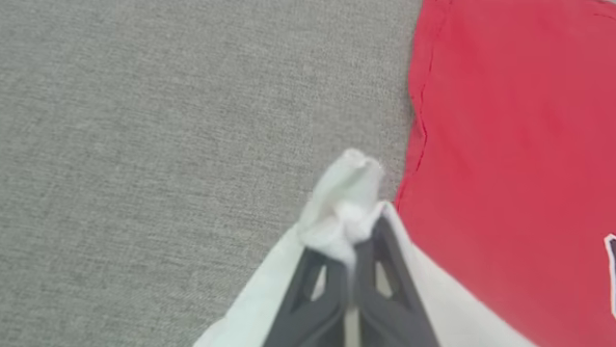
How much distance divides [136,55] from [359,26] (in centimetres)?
11.6

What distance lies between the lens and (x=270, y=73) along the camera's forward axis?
25.1cm

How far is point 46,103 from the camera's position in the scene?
224 mm

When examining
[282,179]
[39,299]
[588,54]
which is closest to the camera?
[39,299]

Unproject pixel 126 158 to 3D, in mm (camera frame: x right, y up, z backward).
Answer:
(-70, 6, -210)

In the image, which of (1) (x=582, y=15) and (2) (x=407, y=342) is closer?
(2) (x=407, y=342)

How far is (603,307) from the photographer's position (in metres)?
0.18

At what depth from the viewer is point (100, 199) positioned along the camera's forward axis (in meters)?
0.20

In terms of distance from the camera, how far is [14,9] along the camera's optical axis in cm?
26.5

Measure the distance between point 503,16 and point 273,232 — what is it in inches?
8.61

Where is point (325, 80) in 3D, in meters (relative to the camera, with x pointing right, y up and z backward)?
(0.009, 0.045, -0.251)

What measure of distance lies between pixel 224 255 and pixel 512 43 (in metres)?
0.21

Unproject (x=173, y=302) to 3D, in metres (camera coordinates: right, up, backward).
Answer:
(-0.044, -0.043, -0.175)

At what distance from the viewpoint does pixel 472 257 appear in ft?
0.63

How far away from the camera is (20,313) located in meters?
0.17

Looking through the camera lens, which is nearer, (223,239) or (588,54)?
(223,239)

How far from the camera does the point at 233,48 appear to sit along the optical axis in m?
0.26

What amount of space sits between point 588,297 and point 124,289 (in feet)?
0.56

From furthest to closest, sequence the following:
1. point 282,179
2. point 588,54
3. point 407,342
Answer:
1. point 588,54
2. point 282,179
3. point 407,342

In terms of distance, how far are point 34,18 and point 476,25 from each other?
232 millimetres

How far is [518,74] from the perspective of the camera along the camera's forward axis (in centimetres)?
27.1

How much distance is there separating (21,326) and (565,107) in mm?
257

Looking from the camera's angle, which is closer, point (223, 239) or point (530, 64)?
point (223, 239)
